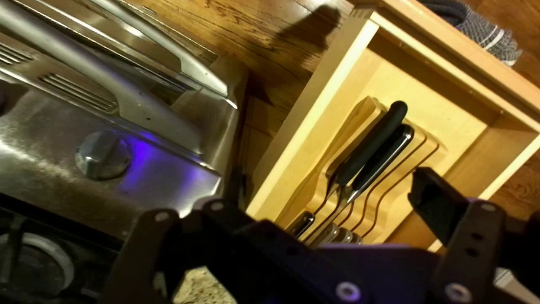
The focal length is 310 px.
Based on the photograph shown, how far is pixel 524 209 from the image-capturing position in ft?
5.095

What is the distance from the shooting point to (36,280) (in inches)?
15.14

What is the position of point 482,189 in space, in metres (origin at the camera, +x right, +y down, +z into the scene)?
(0.302, 0.053, 0.445)

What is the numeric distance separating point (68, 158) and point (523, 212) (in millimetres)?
1954

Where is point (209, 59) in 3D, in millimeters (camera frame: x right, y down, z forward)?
(-189, -285, 942)

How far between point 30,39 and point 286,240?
1.221 feet

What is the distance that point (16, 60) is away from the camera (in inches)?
13.60

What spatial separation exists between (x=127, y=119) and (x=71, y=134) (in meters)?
0.062

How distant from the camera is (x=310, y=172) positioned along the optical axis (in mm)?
501

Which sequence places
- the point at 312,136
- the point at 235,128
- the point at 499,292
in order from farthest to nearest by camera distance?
the point at 235,128
the point at 312,136
the point at 499,292

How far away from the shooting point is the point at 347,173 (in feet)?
1.440

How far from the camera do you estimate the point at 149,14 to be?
106.0 cm

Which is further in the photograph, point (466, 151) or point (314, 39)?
point (314, 39)

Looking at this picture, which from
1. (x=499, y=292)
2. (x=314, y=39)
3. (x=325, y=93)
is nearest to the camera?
(x=499, y=292)

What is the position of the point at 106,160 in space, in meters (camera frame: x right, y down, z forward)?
(-0.158, 0.007, 0.297)

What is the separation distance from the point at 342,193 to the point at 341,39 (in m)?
0.219

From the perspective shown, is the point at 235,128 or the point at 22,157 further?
the point at 235,128

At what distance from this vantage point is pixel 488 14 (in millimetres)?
1124

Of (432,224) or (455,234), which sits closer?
(455,234)

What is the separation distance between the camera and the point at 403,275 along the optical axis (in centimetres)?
8.5

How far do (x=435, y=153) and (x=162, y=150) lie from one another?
0.370m

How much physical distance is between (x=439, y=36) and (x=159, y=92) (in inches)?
16.00

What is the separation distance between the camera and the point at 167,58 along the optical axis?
24.79 inches
